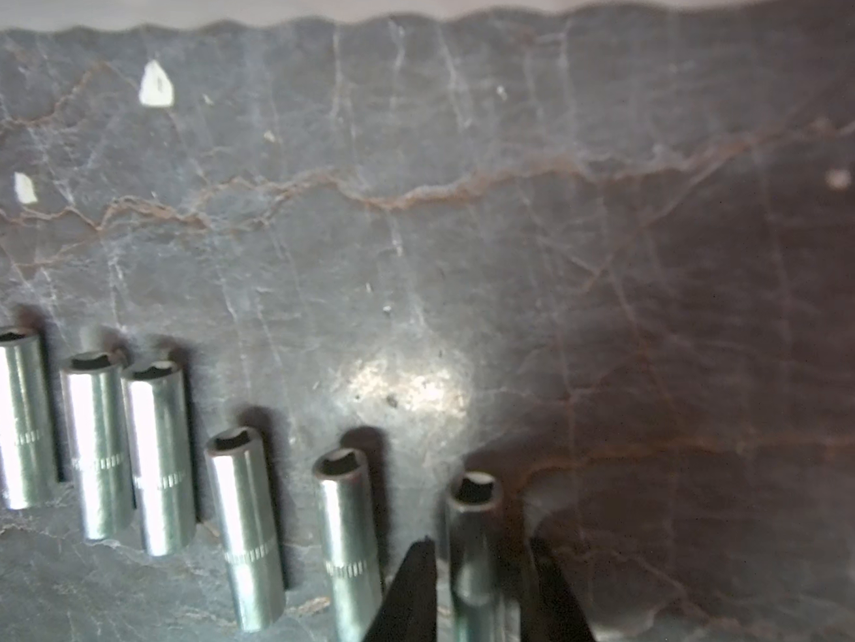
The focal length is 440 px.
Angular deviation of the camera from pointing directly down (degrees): 25
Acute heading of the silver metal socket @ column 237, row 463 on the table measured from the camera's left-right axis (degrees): 82
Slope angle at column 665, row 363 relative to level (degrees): 0
